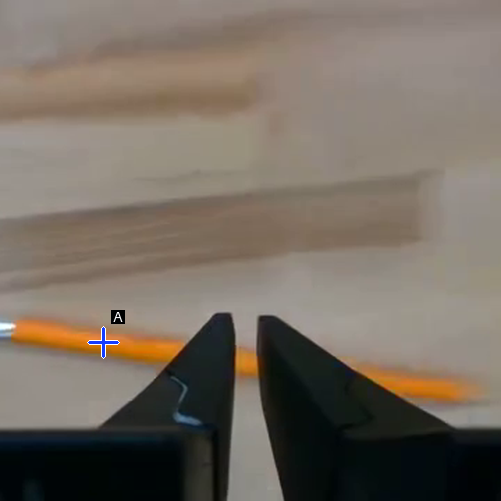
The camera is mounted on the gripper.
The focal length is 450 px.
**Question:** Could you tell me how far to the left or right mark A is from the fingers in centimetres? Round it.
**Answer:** Left: 4 cm

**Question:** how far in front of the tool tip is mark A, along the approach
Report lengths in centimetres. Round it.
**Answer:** Approx. 4 cm

